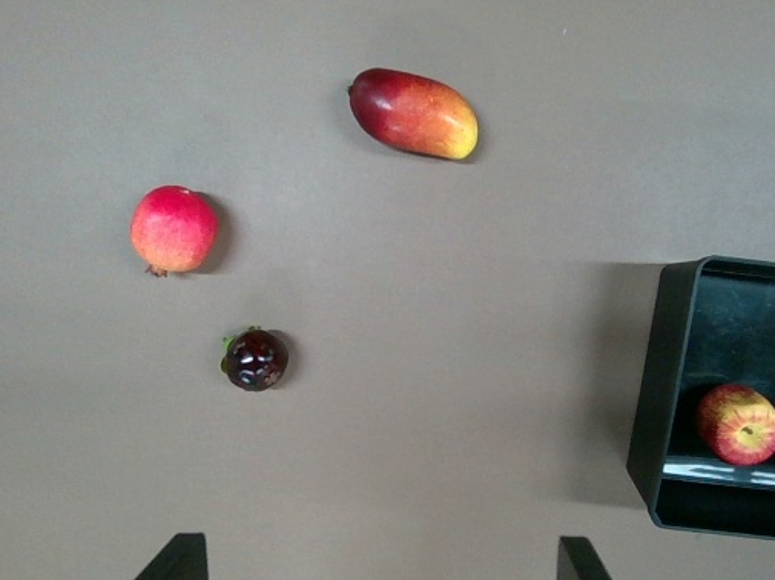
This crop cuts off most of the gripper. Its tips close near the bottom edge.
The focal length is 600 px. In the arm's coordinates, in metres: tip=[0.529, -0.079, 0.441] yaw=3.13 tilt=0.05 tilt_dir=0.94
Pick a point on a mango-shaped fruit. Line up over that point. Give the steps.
Mango-shaped fruit: pixel (408, 112)
Spot straight below the gripper: (422, 347)
Error right in the image ≈ -0.005 m
Error up in the image ≈ 0.215 m
Image right, in the arm's axes = (cos(yaw), sin(yaw)) = (cos(3.13), sin(3.13)) = (-1.000, 0.012)
Image up, in the arm's axes = (-sin(yaw), cos(yaw)) = (-0.012, -1.000)
Move = error right × image right + error up × image up = -0.005 × (-1.000, 0.012) + 0.215 × (-0.012, -1.000) = (0.002, -0.215) m
New position = tip + move = (0.529, -0.079) + (0.002, -0.215) = (0.531, -0.294) m
Length of the move = √(0.002² + (-0.215)²) = 0.215 m
Lined up before the move (within 0.02 m)? 0.215 ≥ 0.02, so no
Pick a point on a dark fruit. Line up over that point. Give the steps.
Dark fruit: pixel (255, 359)
Spot straight below the gripper: (422, 347)
Error right in the image ≈ -0.157 m
Error up in the image ≈ -0.002 m
Image right, in the arm's axes = (cos(yaw), sin(yaw)) = (cos(3.13), sin(3.13)) = (-1.000, 0.012)
Image up, in the arm's axes = (-sin(yaw), cos(yaw)) = (-0.012, -1.000)
Move = error right × image right + error up × image up = -0.157 × (-1.000, 0.012) + (-0.002) × (-0.012, -1.000) = (0.157, 0.000) m
New position = tip + move = (0.529, -0.079) + (0.157, 0.000) = (0.686, -0.079) m
Length of the move = √(0.157² + 0.000²) = 0.157 m
Lined up before the move (within 0.02 m)? 0.157 ≥ 0.02, so no
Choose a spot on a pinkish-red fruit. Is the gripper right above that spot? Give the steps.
Pinkish-red fruit: pixel (174, 224)
Spot straight below the gripper: (422, 347)
Error right in the image ≈ -0.215 m
Error up in the image ≈ 0.124 m
Image right, in the arm's axes = (cos(yaw), sin(yaw)) = (cos(3.13), sin(3.13)) = (-1.000, 0.012)
Image up, in the arm's axes = (-sin(yaw), cos(yaw)) = (-0.012, -1.000)
Move = error right × image right + error up × image up = -0.215 × (-1.000, 0.012) + 0.124 × (-0.012, -1.000) = (0.214, -0.127) m
New position = tip + move = (0.529, -0.079) + (0.214, -0.127) = (0.743, -0.206) m
Length of the move = √(0.214² + (-0.127)²) = 0.249 m
Lined up (within 0.02 m)? 0.249 ≥ 0.02, so no
